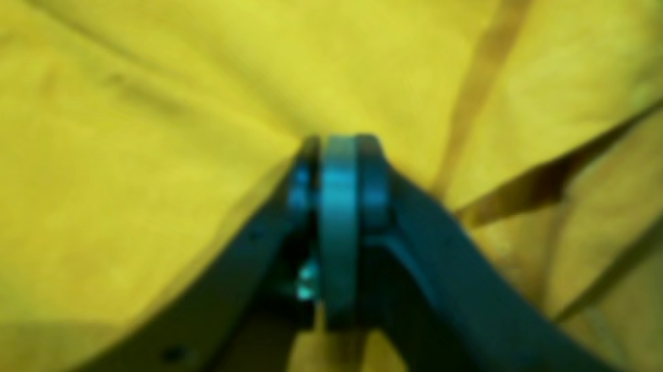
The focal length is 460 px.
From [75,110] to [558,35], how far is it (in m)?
0.14

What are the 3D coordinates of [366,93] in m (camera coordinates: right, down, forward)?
(0.010, -0.026, 0.130)

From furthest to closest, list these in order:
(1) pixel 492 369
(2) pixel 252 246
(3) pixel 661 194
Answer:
(3) pixel 661 194 > (2) pixel 252 246 > (1) pixel 492 369

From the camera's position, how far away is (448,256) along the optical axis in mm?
75

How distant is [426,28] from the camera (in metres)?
0.14

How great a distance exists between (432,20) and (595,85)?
0.05 m

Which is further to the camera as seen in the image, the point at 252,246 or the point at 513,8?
the point at 513,8

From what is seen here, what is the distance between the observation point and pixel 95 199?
12.8cm

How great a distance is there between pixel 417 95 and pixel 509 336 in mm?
82

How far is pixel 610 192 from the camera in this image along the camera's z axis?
11.5cm

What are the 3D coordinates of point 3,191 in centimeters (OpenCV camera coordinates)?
(-8.8, 0.1, 12.7)

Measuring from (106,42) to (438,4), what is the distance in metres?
0.10

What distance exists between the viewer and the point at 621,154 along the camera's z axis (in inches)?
4.69

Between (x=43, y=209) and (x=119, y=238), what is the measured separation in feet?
0.07

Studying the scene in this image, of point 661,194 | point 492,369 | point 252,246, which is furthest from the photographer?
point 661,194

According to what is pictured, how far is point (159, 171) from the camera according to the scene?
0.13 meters

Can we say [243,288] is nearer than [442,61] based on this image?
Yes

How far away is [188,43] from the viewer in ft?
0.44

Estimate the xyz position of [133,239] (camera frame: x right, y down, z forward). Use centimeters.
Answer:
(-5.2, 1.4, 12.5)

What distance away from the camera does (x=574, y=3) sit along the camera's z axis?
125 millimetres

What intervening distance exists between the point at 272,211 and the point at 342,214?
0.044ft

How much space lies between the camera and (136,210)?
12.6 centimetres

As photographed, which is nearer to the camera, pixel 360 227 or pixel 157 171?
pixel 360 227
